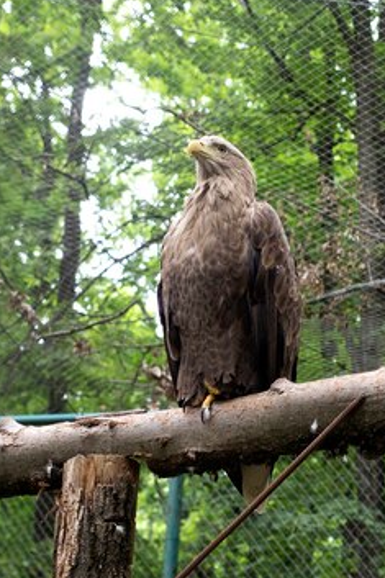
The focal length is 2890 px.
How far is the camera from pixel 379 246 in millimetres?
12311

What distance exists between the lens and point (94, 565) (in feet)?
17.8

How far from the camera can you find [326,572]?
39.8 ft

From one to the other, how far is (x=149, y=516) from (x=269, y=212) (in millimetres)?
7569

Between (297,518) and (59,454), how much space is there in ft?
21.6

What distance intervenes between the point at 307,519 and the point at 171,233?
477 cm

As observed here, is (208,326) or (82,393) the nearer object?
(208,326)

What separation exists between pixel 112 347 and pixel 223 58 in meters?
2.00

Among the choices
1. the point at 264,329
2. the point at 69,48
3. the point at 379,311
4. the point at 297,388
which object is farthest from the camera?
the point at 69,48

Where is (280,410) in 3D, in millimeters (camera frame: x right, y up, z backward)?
(167, -229, -5456)

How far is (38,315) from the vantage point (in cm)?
1626

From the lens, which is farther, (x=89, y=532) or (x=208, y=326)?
(x=208, y=326)

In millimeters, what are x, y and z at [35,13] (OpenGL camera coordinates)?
(-801, 1401, -14746)

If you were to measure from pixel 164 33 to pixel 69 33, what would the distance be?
1.75 feet

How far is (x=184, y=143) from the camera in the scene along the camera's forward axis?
14164 millimetres

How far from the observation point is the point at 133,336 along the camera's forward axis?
1584cm

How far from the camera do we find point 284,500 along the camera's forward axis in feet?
40.8

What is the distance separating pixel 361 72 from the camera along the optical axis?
13265 millimetres

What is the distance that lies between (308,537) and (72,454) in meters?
6.49

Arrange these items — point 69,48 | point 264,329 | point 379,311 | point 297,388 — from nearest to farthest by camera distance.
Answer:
point 297,388 < point 264,329 < point 379,311 < point 69,48

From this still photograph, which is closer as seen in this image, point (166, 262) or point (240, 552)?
point (166, 262)

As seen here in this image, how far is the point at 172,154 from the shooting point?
14.6 meters

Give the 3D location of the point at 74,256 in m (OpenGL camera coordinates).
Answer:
(-0.67, 0.19, -16.42)
